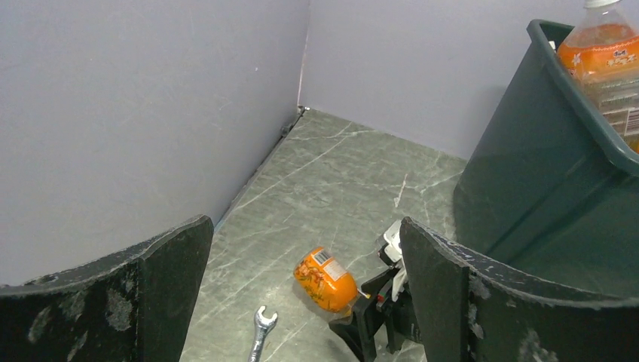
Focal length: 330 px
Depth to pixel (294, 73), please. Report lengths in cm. 74.1 centimeters
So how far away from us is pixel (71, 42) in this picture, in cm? 24.7 centimeters
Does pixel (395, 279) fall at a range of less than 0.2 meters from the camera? No
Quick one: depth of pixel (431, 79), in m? 0.695 meters
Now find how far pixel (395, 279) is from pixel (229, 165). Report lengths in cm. 34.9 centimeters
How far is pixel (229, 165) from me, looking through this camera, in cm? 57.6 centimeters
